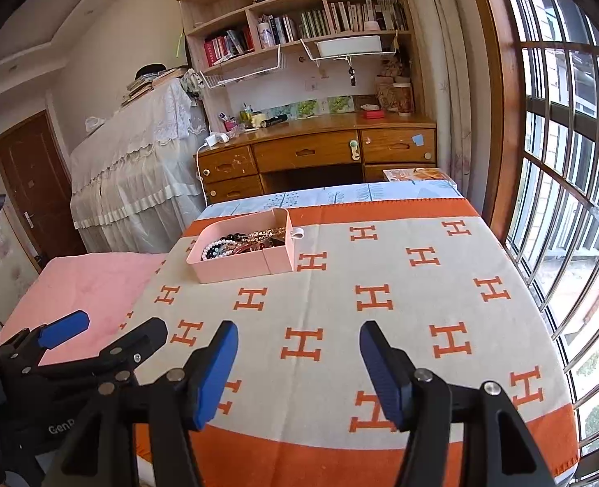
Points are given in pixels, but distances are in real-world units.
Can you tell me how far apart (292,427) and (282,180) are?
128.9 centimetres

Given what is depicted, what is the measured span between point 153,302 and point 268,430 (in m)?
0.316

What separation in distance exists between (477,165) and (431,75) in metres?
0.415

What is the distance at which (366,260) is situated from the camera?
0.372 metres

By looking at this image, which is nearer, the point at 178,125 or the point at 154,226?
the point at 178,125

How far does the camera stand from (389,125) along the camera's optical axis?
36.15 inches

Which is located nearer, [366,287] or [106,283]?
[366,287]

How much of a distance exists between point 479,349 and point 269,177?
3.917ft

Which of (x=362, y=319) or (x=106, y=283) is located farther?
(x=106, y=283)

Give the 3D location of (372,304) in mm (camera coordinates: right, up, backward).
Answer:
(93, -76, -302)

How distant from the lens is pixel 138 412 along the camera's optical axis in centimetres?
5.7

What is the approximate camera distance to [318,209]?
1.738ft

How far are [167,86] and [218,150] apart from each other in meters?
0.581

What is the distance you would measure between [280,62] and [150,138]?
2.779 feet

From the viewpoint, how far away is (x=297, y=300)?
0.334 meters

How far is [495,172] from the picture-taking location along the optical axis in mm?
675

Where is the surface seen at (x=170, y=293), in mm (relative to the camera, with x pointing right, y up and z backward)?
(-232, -87, -402)

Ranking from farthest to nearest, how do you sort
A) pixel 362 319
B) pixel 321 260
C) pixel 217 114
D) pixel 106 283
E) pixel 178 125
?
pixel 217 114
pixel 178 125
pixel 106 283
pixel 321 260
pixel 362 319

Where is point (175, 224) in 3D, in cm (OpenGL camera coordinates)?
(-73.6, 12.2, -136.9)

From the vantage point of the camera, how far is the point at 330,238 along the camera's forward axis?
436 millimetres

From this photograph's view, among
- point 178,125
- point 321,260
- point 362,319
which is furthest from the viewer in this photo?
point 178,125

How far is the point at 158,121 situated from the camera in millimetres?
1168

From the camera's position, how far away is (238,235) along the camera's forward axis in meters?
0.486
